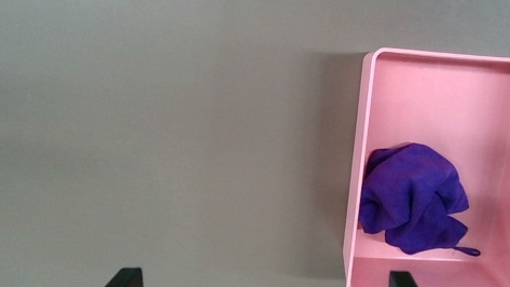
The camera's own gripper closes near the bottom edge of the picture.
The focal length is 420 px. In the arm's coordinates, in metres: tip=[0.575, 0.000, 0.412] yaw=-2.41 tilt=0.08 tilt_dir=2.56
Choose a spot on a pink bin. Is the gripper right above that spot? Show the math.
Pink bin: at (467, 57)
Spot straight below the gripper: (280, 112)
Error right in the image ≈ 0.218 m
Error up in the image ≈ 0.073 m
Image right, in the arm's axes = (cos(yaw), sin(yaw)) = (cos(-2.41), sin(-2.41)) = (-0.744, -0.668)
Image up, in the arm's axes = (-sin(yaw), cos(yaw)) = (0.668, -0.744)
Move = error right * image right + error up * image up = 0.218 * (-0.744, -0.668) + 0.073 * (0.668, -0.744) = (-0.113, -0.200) m
Goal = tip + move = (0.575, 0.000) + (-0.113, -0.200) = (0.462, -0.200) m
Length of the move = sqrt((-0.113)^2 + (-0.200)^2) = 0.230 m
Lined up (within 0.02 m)? 0.230 >= 0.02, so no
